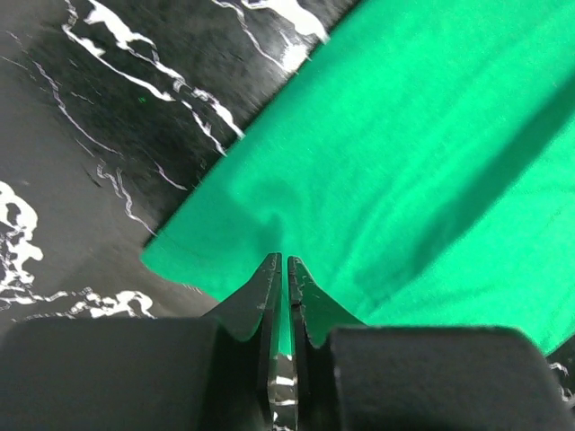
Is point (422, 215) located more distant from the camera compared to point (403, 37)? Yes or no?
Yes.
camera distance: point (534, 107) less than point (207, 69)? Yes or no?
No.
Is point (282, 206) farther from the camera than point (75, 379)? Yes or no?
Yes.
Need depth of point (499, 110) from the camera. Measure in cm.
18.5cm.
